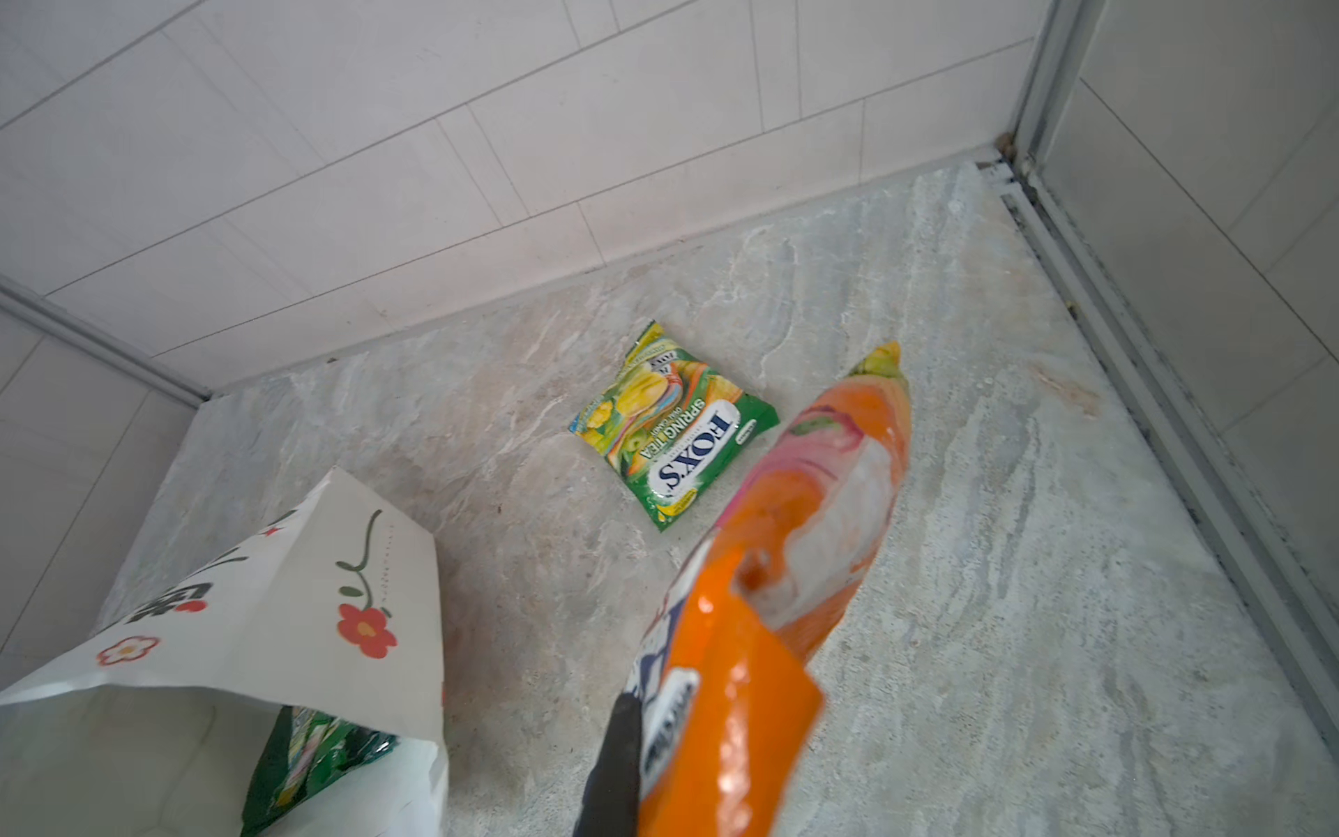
* **the packet at (671, 423) - width:** 12.3 cm
* **nearest pick (the packet at (671, 423), the paper bag at (304, 620)):** the paper bag
